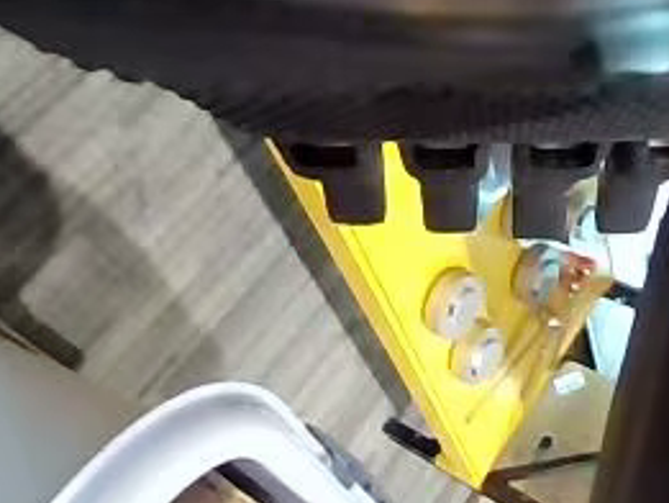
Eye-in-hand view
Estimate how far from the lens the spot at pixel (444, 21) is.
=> 52 mm
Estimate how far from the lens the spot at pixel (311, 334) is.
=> 1194 mm
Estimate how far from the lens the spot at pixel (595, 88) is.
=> 60 mm
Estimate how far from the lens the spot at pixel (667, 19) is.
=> 50 mm
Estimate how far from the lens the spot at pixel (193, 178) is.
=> 949 mm
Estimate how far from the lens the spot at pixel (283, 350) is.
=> 1159 mm
